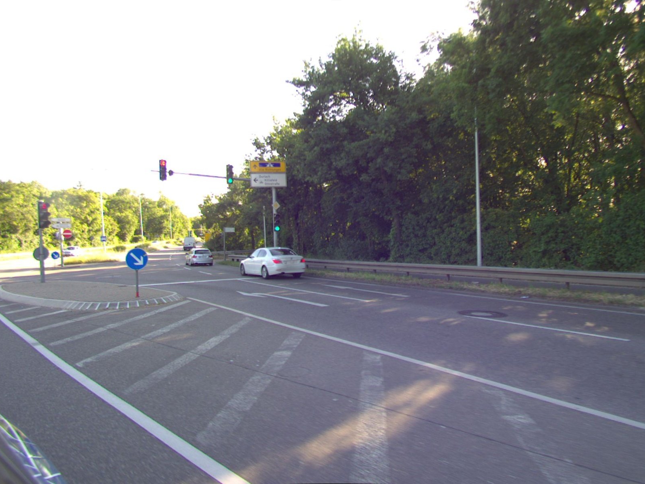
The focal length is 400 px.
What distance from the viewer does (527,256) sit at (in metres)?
15.3

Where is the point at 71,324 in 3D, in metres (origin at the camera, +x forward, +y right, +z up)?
(8.49, -5.14, -1.66)

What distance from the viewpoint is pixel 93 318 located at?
9.28 m

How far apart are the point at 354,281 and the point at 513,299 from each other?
23.6ft

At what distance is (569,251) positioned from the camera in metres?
13.9

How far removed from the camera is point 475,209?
56.5 feet

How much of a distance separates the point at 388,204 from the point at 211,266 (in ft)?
56.6

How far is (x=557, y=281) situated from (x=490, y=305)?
84.0 inches

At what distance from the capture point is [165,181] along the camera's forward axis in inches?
899

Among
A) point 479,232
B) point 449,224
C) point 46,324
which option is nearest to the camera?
point 46,324

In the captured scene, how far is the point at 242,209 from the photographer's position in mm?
48159

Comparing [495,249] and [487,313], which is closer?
[487,313]

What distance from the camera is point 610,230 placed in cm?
1233

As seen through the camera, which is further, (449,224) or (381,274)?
(449,224)

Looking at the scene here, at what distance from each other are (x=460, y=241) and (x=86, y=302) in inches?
543

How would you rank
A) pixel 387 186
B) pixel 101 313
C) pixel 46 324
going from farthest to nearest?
pixel 387 186 → pixel 101 313 → pixel 46 324

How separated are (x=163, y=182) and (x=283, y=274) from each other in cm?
1027

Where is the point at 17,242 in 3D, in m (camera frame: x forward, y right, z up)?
(65.13, -47.79, -0.03)

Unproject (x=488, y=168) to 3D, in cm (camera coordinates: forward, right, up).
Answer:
(1711, 721, 309)

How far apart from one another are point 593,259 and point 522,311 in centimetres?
567

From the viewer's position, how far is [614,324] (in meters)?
7.24

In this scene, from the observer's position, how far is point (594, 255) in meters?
13.0

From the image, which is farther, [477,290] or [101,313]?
[477,290]
